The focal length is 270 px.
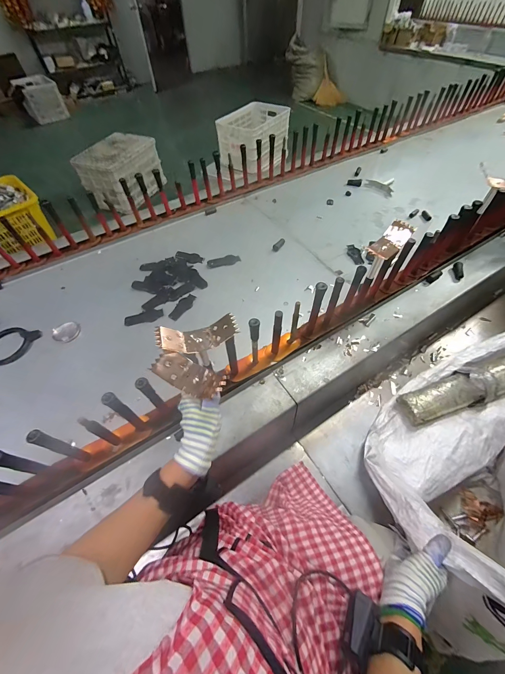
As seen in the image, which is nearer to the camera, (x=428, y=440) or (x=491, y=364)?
(x=428, y=440)

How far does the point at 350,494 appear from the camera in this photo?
0.611 m

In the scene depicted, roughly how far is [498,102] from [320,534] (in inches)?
92.05

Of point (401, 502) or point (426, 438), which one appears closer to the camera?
point (401, 502)

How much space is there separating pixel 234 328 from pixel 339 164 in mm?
1032

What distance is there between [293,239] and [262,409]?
0.570 m

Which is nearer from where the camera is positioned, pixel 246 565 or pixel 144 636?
pixel 144 636

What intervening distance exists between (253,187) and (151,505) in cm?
102.5

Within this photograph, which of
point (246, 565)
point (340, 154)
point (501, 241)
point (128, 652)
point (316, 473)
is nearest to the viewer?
point (128, 652)

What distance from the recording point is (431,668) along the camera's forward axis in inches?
34.96

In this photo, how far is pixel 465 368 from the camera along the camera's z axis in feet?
2.397

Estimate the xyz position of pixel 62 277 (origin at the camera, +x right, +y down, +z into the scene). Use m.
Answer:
(-0.543, -0.169, 0.770)

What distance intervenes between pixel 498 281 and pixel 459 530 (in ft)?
3.137

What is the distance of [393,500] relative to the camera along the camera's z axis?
52.9cm

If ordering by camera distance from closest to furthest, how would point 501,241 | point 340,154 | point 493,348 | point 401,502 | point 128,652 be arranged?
point 128,652 < point 401,502 < point 493,348 < point 501,241 < point 340,154

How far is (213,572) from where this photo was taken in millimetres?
348

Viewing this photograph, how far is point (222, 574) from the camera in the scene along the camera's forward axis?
347mm

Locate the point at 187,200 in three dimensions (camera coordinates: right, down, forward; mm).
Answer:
(-229, -479, 950)

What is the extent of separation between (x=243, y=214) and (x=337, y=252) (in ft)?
1.195

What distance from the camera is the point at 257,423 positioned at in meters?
0.535

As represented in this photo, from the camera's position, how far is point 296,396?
0.566 metres

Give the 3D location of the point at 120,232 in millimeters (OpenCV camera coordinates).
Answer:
(-422, -334, 864)

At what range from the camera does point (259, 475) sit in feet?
2.097
